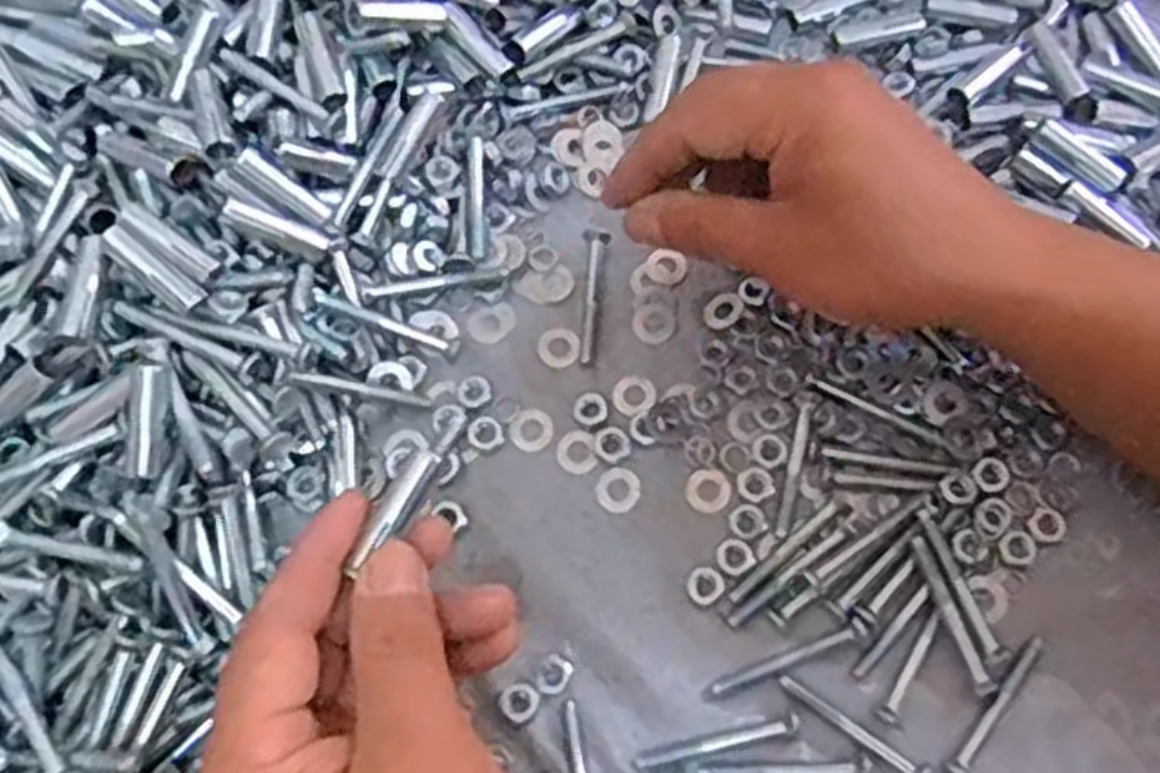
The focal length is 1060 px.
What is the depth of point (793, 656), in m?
0.362
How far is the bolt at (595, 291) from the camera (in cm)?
41.9
